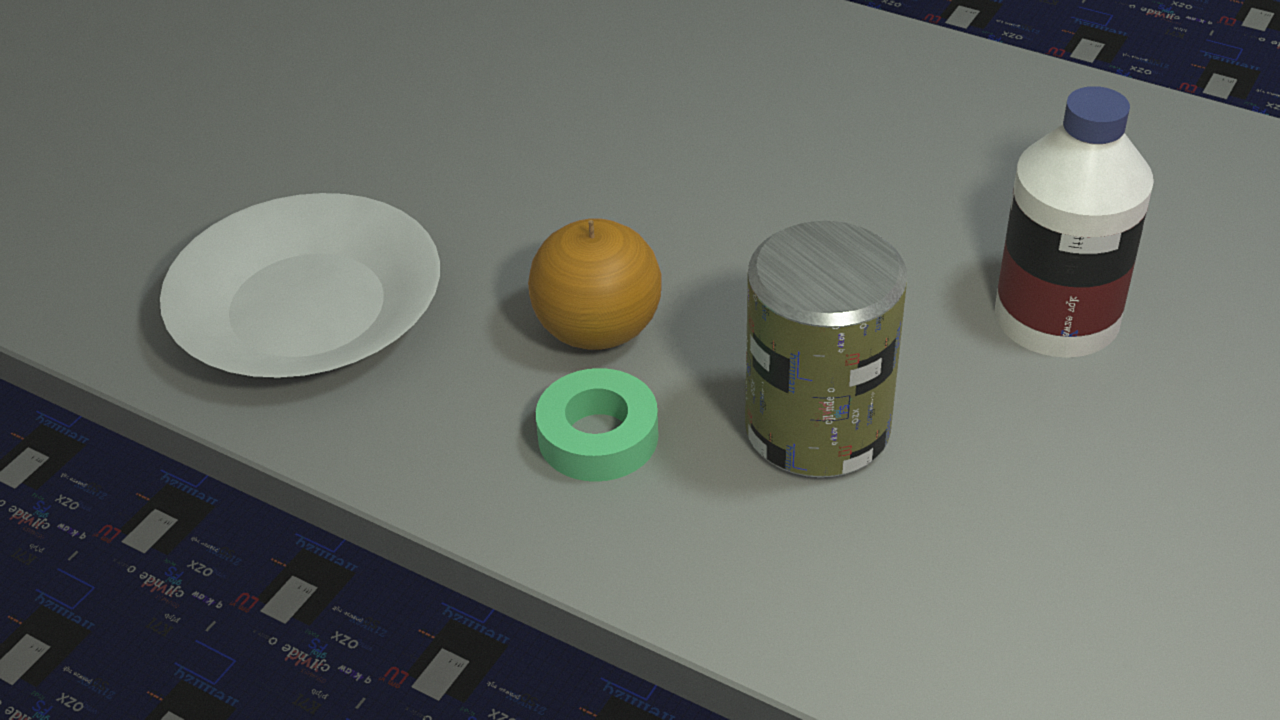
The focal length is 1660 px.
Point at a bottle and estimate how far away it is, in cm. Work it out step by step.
Location: (1074, 230)
Opposite edges: (1044, 354), (1104, 87)
Size in pixels = √((1104 − 1044)² + (354 − 87)²) = 274 px
Actual size ≈ 14.7 cm
Depth = focal length × actual size / size in pixels = 1660 × 14.7 / 274 = 89.1 cm
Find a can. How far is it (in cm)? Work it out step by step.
Location: (823, 347)
Opposite edges: (823, 476), (828, 221)
Size in pixels = √((828 − 823)² + (476 − 221)²) = 255 px
Actual size ≈ 12.5 cm
Depth = focal length × actual size / size in pixels = 1660 × 12.5 / 255 = 81.4 cm
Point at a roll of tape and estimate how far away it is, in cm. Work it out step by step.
Location: (601, 448)
Opposite edges: (537, 425), (657, 425)
Size in pixels = 657 − 537 = 120 px
Actual size ≈ 6.0 cm
Depth = focal length × actual size / size in pixels = 1660 × 6.0 / 120 = 83.0 cm
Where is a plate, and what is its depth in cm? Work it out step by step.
Location: (300, 285)
Opposite edges: (161, 312), (438, 257)
Size in pixels = √((438 − 161)² + (312 − 257)²) = 282 px
Actual size ≈ 15.3 cm
Depth = focal length × actual size / size in pixels = 1660 × 15.3 / 282 = 90.1 cm
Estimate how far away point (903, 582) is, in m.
0.775
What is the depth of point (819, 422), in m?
0.791
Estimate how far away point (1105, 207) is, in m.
0.812
